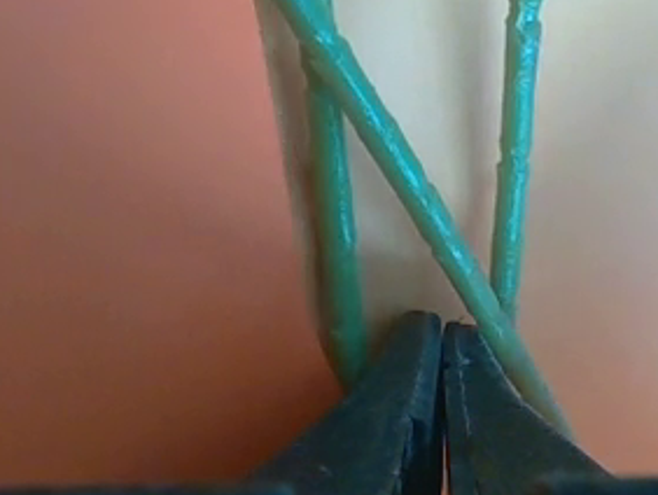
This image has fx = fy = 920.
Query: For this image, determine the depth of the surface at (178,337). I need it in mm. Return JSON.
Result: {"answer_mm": 118}
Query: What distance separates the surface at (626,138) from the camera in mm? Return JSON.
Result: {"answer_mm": 165}
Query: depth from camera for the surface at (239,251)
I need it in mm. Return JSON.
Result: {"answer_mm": 118}
